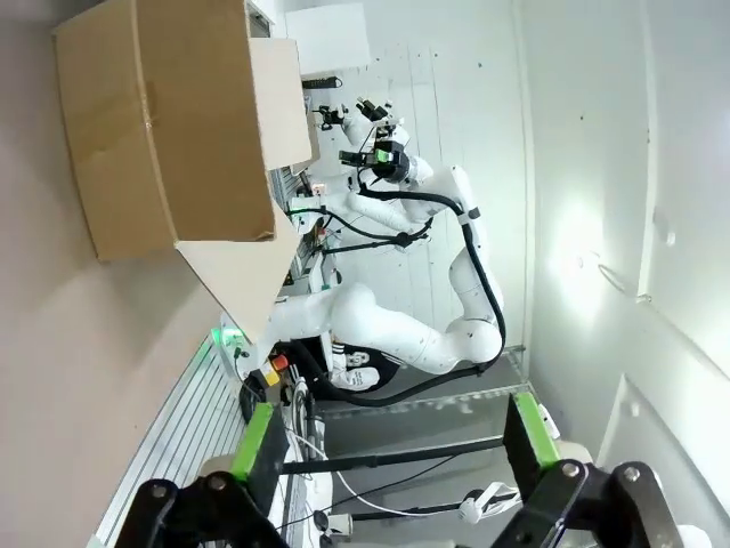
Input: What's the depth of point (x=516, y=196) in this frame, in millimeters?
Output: 3337 millimeters
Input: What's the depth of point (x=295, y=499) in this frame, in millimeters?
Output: 1035 millimeters
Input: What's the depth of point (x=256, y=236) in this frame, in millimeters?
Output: 350 millimeters
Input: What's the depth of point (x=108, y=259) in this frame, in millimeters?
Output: 363 millimeters
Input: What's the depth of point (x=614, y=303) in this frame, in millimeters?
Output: 2299 millimeters
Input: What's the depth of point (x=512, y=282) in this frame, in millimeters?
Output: 3675 millimeters
